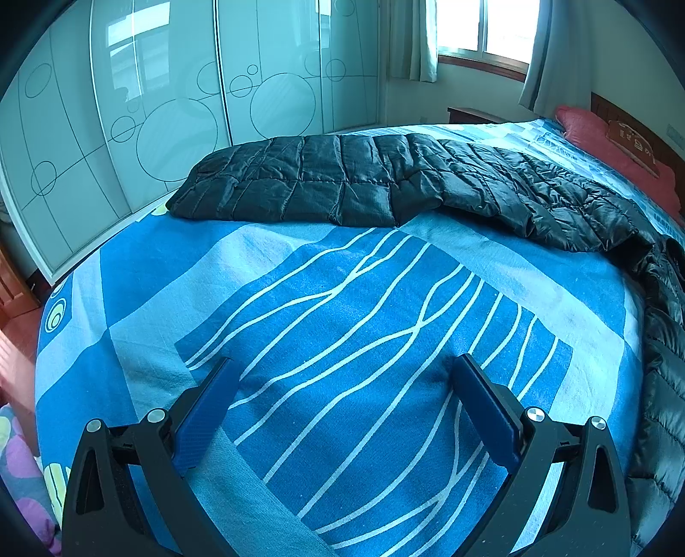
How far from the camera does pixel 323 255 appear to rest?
144 millimetres

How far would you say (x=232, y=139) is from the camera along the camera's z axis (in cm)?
130.1

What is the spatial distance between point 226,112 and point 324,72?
76.8 centimetres

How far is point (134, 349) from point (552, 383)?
0.663ft

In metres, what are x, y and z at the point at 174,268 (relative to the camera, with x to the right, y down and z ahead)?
(-0.105, -0.010, 0.136)

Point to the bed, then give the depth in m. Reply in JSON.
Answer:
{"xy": [300, 300], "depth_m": 0.122}

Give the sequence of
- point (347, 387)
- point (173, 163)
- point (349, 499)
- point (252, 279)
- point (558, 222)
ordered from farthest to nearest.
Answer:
point (173, 163)
point (558, 222)
point (252, 279)
point (347, 387)
point (349, 499)

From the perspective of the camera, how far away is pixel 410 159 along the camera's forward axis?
208 mm

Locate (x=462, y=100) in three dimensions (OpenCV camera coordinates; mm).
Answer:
(833, -1308, 1370)

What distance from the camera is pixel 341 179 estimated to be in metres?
0.185

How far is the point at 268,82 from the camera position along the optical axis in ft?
3.927

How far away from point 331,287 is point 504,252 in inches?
4.48

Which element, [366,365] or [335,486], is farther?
[366,365]

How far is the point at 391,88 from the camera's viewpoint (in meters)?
1.722

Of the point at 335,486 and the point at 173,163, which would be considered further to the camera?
the point at 173,163

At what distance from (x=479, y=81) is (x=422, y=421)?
201.4 cm

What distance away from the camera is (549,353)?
0.318 feet

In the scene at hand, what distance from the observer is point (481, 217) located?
0.570 feet
